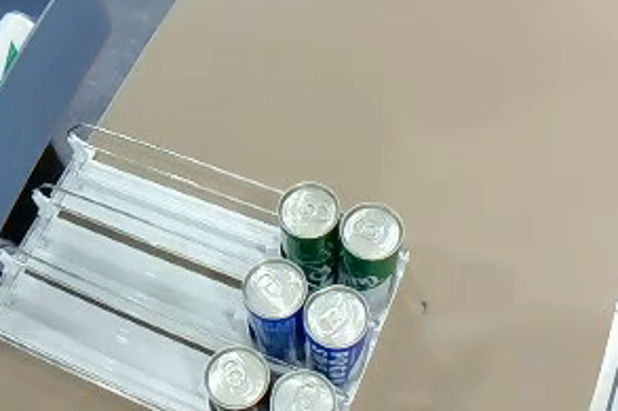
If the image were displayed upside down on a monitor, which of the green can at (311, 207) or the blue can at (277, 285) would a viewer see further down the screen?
the green can
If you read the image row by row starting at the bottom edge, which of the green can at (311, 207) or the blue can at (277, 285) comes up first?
the blue can
